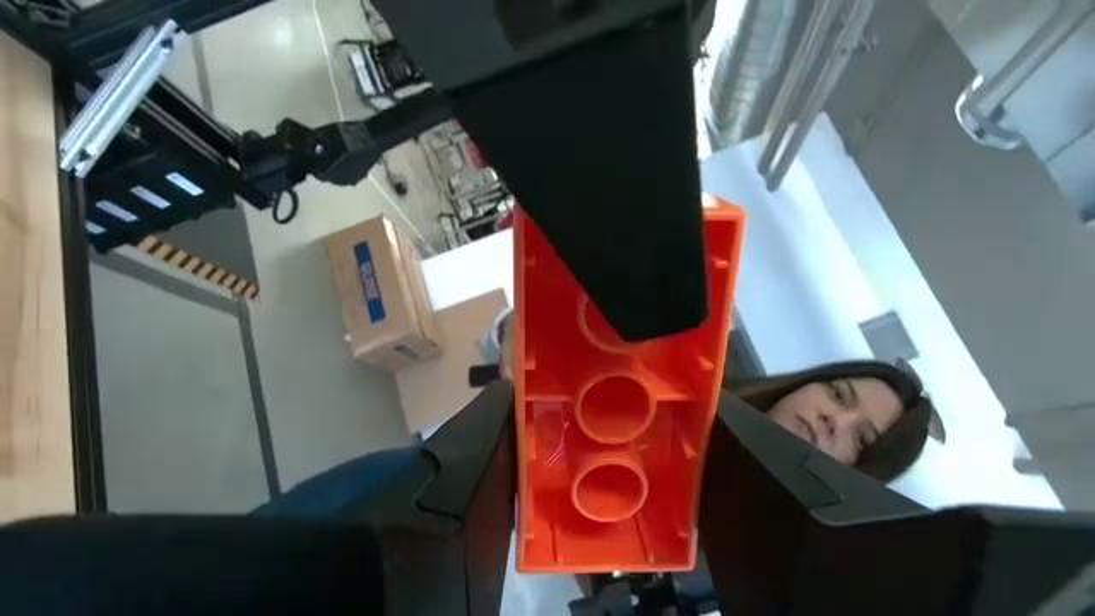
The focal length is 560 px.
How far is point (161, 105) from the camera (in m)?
0.582
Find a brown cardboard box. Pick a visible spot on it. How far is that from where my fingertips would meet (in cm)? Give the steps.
Where the fingertips would meet: pixel (602, 410), depth ≈ 11.0 cm
Brown cardboard box: pixel (370, 248), depth ≈ 322.1 cm
Forward = object depth - fingertip depth = 322.1 - 11.0 = 311.1 cm
Right of the fingertips ≈ -105.8 cm
Down from the fingertips ≈ -39.3 cm
Total distance = √(forward² + right² + down²) = √(311.1² + (-105.8)² + (-39.3)²) = 330.9 cm
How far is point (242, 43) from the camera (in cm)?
266.0
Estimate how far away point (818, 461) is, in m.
0.073
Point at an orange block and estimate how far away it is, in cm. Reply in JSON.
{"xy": [618, 399], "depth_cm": 9.0}
